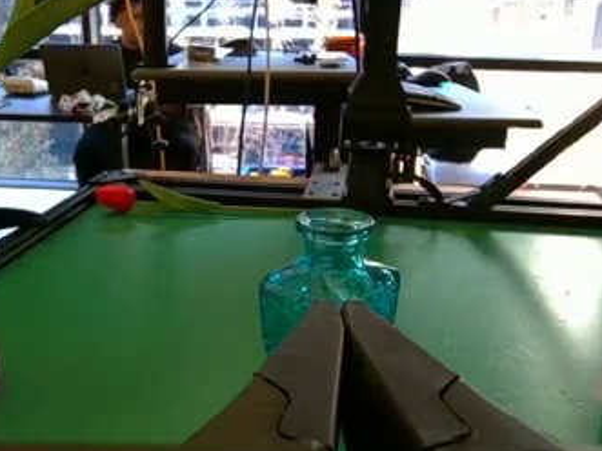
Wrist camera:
Input: I need to know which of the spot at column 582, row 50 and the spot at column 182, row 430 is farther from the camera.
Output: The spot at column 582, row 50.
Input: Quick one: depth of the spot at column 570, row 104?
Output: Approx. 3.51 m.
Input: Guess how far the spot at column 8, row 168 is from the lens.
Output: Approx. 3.40 m.
Input: Work out whether the spot at column 426, row 22 or the spot at column 346, row 122 is the more distant one.
Output: The spot at column 426, row 22.
Input: How far does the spot at column 422, row 39 lie from the point of view of this shot?
Output: Approx. 3.47 m.
